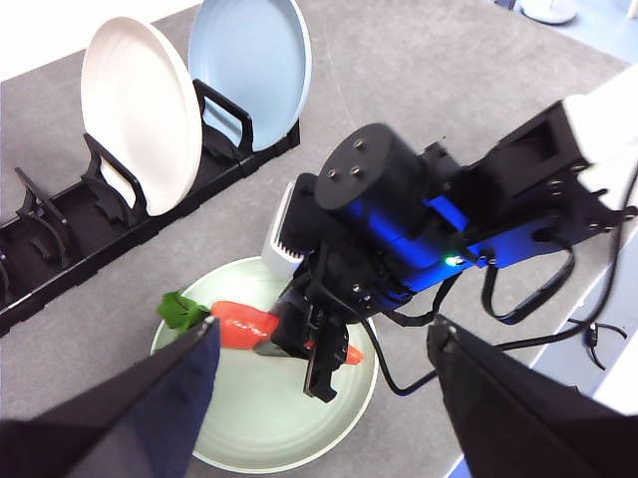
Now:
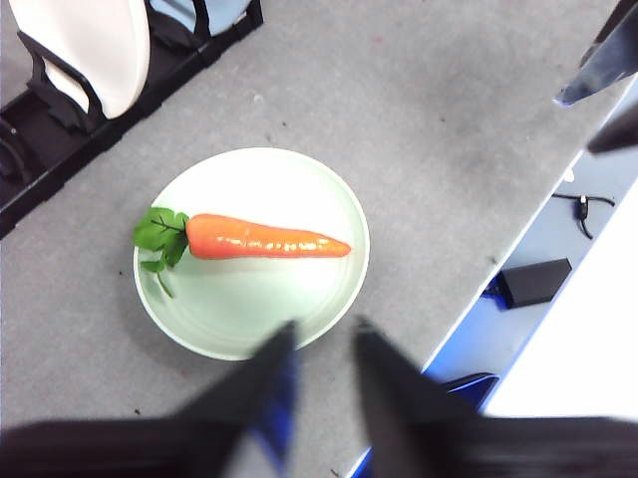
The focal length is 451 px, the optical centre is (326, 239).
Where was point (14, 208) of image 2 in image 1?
[47, 290]
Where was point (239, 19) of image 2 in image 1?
[279, 139]
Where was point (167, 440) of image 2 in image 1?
on the gripper
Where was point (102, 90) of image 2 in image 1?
[150, 190]
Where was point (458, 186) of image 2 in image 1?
[469, 312]
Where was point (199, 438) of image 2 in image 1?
on the gripper
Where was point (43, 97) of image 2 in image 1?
[93, 189]
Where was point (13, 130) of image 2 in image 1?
[64, 220]
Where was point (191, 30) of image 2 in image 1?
[236, 145]
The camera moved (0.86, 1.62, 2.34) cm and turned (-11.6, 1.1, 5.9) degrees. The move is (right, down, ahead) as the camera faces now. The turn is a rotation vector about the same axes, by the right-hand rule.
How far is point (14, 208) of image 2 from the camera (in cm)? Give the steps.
In image 1: (47, 290)
Lens distortion: small
Corrected for the turn = (47, 290) rotated by (11.6, -1.1, -5.9) degrees = (39, 228)
Parallax in x = 39 - 14 = 25 px
Pixels from centre = 39 - 326 = -287 px
Depth = (focal length × move right - pixels from centre × move ahead) / parallax = (451 × 0.86 - (-287) × 2.34) / 25 = (387.86 - (-671.58)) / 25 = 1059.44 / 25 = 42.4 cm
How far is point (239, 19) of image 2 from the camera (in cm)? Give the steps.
In image 1: (279, 139)
Lens distortion: small
Corrected for the turn = (279, 139) rotated by (11.6, -1.1, -5.9) degrees = (251, 43)
Parallax in y = 43 - 19 = 24 px
Pixels from centre = 43 - 239 = -196 px
Depth = (focal length × move down - pixels from centre × move ahead) / parallax = (451 × 1.62 - (-196) × 2.34) / 24 = (730.62 - (-458.64)) / 24 = 1189.26 / 24 = 49.6 cm
